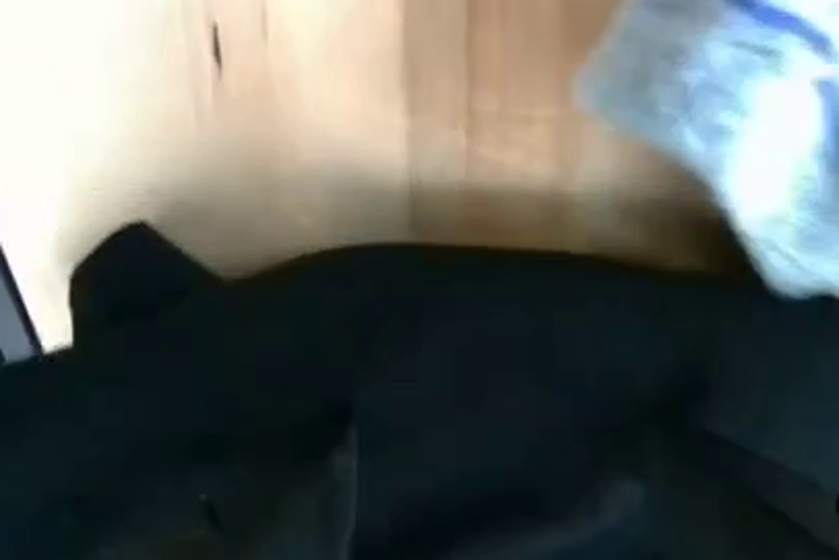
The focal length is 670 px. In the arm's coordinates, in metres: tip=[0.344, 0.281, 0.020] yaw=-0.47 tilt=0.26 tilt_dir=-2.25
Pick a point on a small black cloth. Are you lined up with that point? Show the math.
Small black cloth: at (455, 397)
Going straight down, the gripper lands at: (518, 438)
Error right in the image ≈ -0.011 m
Error up in the image ≈ 0.007 m
Image right, in the arm's axes = (cos(yaw), sin(yaw)) = (cos(-0.47), sin(-0.47)) = (0.892, -0.453)
Image up, in the arm's axes = (-sin(yaw), cos(yaw)) = (0.453, 0.892)
Move = error right * image right + error up * image up = -0.011 * (0.892, -0.453) + 0.007 * (0.453, 0.892) = (-0.007, 0.011) m
Target = tip + move = (0.344, 0.281) + (-0.007, 0.011) = (0.337, 0.292) m
Distance to move = sqrt((-0.007)^2 + 0.011^2) = 0.013 m
Lined up (within 0.02 m)? 0.013 < 0.02, so yes
